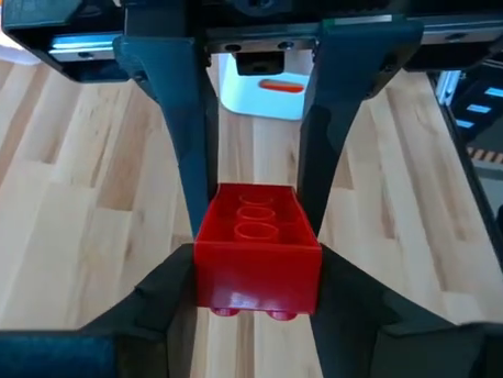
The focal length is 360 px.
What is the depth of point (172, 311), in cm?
6.6
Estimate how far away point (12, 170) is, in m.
0.360
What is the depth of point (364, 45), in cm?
11.7
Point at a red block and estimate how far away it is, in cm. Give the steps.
Location: (256, 245)
Opposite edges: (194, 248), (321, 254)
Span in pixels = √((321 - 194)² + (254 - 248)²) = 127 px
Real span ≈ 3.2 cm
Distance from the camera = focal length × real span / span in pixels = 360 × 3.2 / 127 = 9.1 cm
